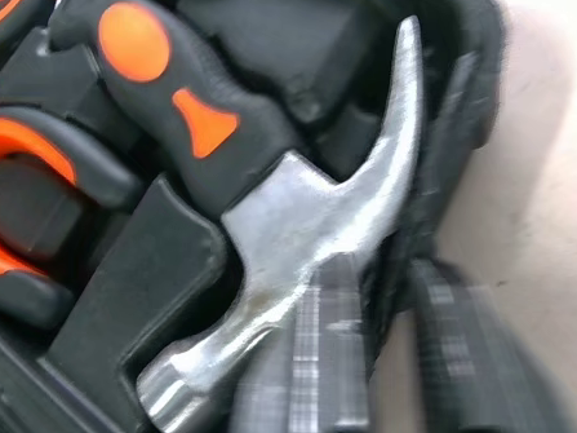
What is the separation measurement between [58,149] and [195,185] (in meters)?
0.041

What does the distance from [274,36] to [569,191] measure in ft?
0.232

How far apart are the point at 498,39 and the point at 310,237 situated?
0.050 metres

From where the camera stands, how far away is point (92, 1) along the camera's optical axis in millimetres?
135

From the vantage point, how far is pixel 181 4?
5.12 inches

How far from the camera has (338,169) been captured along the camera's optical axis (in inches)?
4.13

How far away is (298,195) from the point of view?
0.332 ft

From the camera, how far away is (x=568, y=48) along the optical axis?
0.344 ft

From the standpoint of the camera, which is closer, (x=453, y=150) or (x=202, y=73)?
(x=453, y=150)

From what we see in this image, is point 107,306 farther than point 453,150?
Yes

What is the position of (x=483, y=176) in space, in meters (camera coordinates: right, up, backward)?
(0.041, 0.008, -0.105)

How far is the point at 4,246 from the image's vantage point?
13.9 cm

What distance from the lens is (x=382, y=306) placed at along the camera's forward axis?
8.9 centimetres

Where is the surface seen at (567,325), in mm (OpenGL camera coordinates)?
(53, -21, -93)

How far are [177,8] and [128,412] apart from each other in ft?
0.315

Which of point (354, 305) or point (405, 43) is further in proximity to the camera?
point (405, 43)

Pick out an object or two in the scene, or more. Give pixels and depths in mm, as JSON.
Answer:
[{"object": "hammer", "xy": [297, 243], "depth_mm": 98}]

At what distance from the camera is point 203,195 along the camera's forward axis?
111 millimetres
